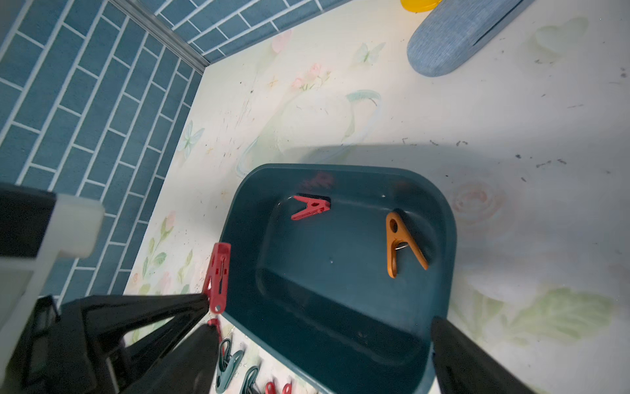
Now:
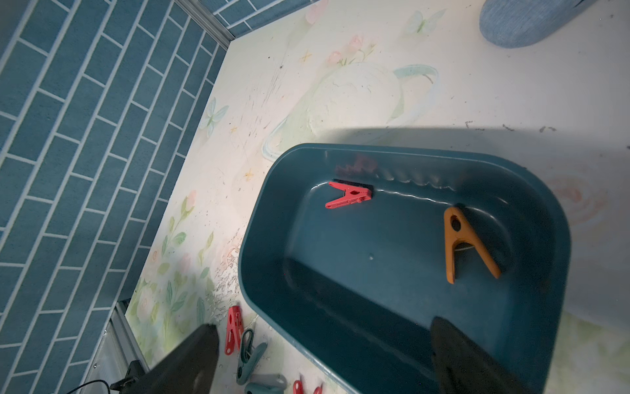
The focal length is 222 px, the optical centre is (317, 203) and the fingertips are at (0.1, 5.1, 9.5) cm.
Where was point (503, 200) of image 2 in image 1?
[425, 204]
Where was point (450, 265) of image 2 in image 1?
[390, 262]
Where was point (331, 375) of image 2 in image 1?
[299, 372]
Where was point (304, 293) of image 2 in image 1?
[275, 300]
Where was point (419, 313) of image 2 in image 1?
[370, 307]
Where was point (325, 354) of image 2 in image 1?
[294, 354]
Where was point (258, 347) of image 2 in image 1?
[234, 355]
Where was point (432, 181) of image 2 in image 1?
[375, 191]
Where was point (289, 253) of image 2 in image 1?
[262, 264]
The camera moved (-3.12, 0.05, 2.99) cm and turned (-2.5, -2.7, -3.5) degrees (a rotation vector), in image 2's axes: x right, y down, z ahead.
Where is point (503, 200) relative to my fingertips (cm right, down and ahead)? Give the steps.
Match in image 1: (425, 204)
Lens distortion: small
Corrected for the turn = (425, 204) rotated by (2.5, 2.7, 3.5) degrees = (438, 201)
Parallax in x = 438 − 503 = -65 px
Pixels from centre = 438 − 317 = 121 px
Depth = (focal length × move right − pixels from centre × move ahead) / parallax = (222 × (-3.12) − 121 × 2.99) / (-65) = (-692.64 − 361.79) / (-65) = -1054.43 / (-65) = 16.2 cm
Right of the camera = (x − centre x) × depth / focal length = (503 − 317) × 16.2 / 222 = 13.6 cm
Down from the camera = (y − centre y) × depth / focal length = (200 − 203) × 16.2 / 222 = -0.2 cm
Offset = (right, down, depth) − fingertips = (13.6, -0.2, 16.2) − (0.1, 5.1, 9.5) = (13.5, -5.3, 6.7) cm
Between the fingers? no
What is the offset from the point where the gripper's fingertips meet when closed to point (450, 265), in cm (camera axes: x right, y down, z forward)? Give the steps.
Match in image 1: (390, 262)
Lens distortion: small
Corrected for the turn = (390, 262) rotated by (2.5, 2.7, 3.5) degrees = (397, 257)
Parallax in x = 397 − 450 = -53 px
Pixels from centre = 397 − 317 = 80 px
Depth = (focal length × move right − pixels from centre × move ahead) / parallax = (222 × (-3.12) − 80 × 2.99) / (-53) = (-692.64 − 239.2) / (-53) = -931.84 / (-53) = 17.6 cm
Right of the camera ≈ 10.5 cm
Down from the camera ≈ 4.5 cm
Offset = (right, down, depth) − fingertips = (10.5, 4.5, 17.6) − (0.1, 5.1, 9.5) = (10.4, -0.6, 8.1) cm
Between the fingers? no
